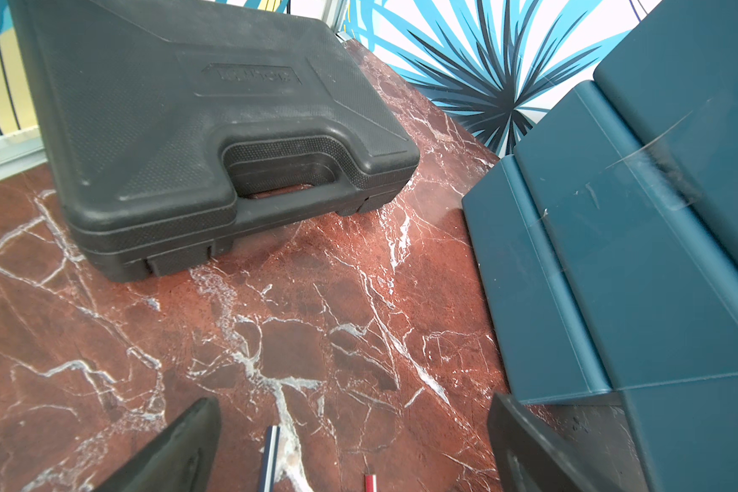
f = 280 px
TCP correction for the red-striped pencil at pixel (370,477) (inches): 0 to the right, 4 down
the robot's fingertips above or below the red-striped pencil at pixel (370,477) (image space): above
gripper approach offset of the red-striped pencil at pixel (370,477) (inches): 1
